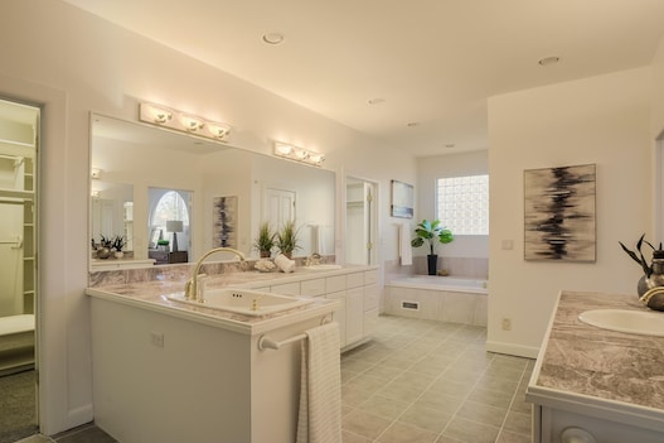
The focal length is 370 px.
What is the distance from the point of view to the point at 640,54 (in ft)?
9.96

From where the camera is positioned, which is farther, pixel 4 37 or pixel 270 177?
pixel 270 177

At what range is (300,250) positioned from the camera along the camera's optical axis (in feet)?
13.2

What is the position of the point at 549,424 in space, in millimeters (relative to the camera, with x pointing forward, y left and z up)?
(845, -481, -450)

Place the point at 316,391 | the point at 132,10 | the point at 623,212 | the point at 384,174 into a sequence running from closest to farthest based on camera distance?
the point at 316,391
the point at 132,10
the point at 623,212
the point at 384,174

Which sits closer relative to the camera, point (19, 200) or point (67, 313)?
point (67, 313)

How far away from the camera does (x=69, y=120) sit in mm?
2205

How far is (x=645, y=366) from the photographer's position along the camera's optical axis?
1.04 m

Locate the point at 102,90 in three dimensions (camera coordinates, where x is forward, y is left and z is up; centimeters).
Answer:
(236, 149, 85)

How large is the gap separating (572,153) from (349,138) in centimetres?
244

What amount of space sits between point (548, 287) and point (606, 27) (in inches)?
85.5

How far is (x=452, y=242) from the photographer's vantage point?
259 inches

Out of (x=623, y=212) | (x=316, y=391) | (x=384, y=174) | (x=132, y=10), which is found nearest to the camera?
(x=316, y=391)

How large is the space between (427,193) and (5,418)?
616cm

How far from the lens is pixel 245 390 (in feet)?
4.72

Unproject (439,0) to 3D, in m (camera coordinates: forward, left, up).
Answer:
(2.26, -0.63, 1.30)

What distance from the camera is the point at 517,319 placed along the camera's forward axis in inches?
147

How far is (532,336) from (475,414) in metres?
1.52

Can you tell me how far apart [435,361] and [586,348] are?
252cm

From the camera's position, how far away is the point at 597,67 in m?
3.25

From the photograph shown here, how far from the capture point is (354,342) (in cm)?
380

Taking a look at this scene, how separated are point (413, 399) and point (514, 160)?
98.0 inches
